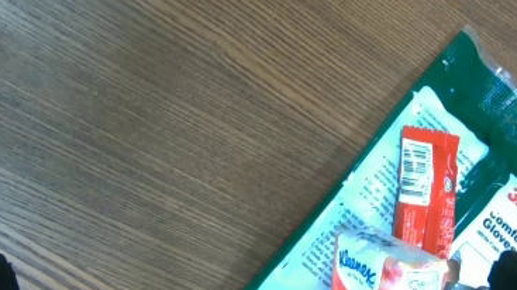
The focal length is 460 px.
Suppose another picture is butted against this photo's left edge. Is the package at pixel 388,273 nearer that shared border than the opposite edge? no
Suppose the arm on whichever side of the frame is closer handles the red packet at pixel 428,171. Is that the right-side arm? yes
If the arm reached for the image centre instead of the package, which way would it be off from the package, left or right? left
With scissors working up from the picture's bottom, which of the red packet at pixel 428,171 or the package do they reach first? the package
